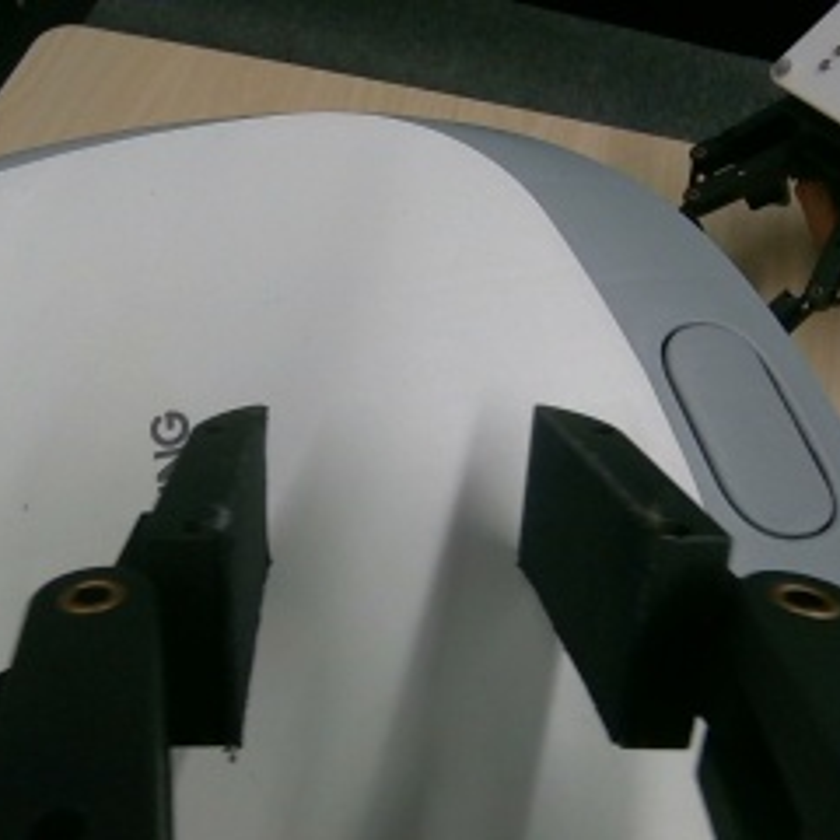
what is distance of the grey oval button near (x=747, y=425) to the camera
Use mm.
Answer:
approx. 130 mm
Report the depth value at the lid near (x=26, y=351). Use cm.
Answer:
approx. 13.7 cm
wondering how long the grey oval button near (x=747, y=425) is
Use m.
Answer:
approx. 0.041 m
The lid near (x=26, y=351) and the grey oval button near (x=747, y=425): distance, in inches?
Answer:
approx. 5.0 in
